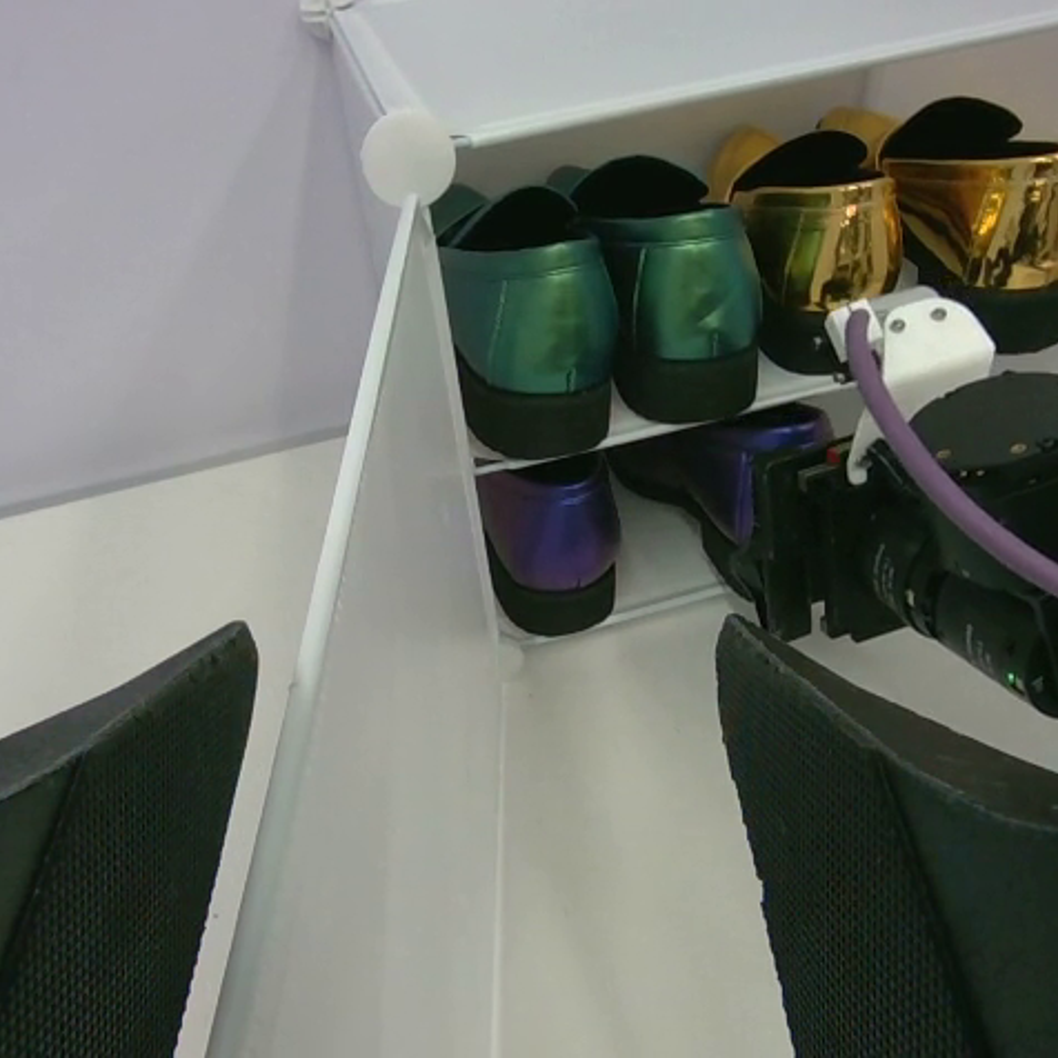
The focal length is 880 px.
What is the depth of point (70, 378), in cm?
67.3
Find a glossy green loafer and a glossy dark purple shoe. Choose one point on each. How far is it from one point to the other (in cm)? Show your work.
Glossy green loafer: at (532, 307), depth: about 40.9 cm
Glossy dark purple shoe: at (694, 470), depth: about 50.1 cm
Difference across the image: about 12.0 cm
Depth difference = 50.1 - 40.9 = 9.2 cm
Total distance = sqrt(difference across the image^2 + depth difference^2) = sqrt(12.0^2 + 9.2^2) = 15.1 cm
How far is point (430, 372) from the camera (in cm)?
33.5
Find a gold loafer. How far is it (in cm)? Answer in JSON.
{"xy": [996, 212], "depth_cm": 44.6}
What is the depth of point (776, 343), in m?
0.49
